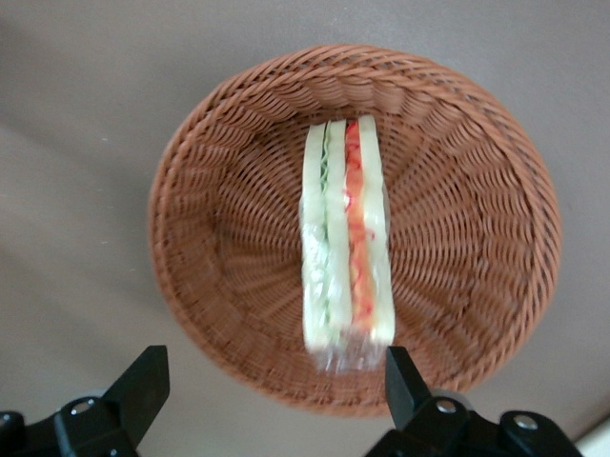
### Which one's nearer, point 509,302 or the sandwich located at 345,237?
The sandwich located at 345,237 is closest.

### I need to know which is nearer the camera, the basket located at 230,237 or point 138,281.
The basket located at 230,237.

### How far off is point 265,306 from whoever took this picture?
The depth is 34.2 cm.

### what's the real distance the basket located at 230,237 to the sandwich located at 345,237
Estimated: 13.4 cm.

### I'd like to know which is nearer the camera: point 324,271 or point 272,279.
Point 324,271 sits closer.

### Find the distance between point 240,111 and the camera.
I'd estimate 24.5 cm.

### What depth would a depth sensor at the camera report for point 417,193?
Point 417,193 sits about 27.7 cm away.

